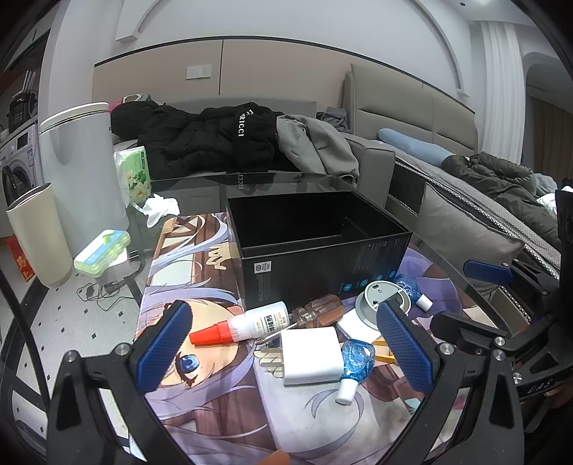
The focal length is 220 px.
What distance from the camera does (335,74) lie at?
1245 mm

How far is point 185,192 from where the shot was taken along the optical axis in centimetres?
45.9

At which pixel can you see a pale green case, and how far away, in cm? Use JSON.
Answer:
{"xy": [102, 252], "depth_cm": 19.5}

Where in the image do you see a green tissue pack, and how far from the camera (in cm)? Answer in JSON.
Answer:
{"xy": [134, 172], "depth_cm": 35.6}

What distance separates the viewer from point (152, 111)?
2.693 ft

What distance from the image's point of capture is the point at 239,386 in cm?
13.5

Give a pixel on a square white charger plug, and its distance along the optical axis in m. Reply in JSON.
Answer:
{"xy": [311, 356], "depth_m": 0.137}

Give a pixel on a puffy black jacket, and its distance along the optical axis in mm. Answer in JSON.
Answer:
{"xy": [215, 136], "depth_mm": 850}

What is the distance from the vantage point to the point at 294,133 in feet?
2.82

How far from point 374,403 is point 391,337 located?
0.09 meters

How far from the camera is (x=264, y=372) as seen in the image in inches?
5.85

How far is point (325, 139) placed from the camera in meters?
0.89

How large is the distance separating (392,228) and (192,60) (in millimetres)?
1595

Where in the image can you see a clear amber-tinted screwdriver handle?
[314, 309]

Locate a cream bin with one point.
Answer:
[39, 236]

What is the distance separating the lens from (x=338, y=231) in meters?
0.31

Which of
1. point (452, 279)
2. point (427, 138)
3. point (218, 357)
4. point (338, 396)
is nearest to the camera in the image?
point (338, 396)

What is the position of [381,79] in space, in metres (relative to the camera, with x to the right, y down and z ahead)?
(0.725, -1.189, 1.219)

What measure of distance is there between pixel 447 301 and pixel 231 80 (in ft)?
5.19

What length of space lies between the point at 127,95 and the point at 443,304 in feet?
6.09

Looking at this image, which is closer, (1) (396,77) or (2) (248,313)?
(2) (248,313)

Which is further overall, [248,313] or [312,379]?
[248,313]

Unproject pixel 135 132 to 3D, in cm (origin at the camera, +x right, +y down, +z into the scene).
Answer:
(-71.5, -50.8, 78.5)
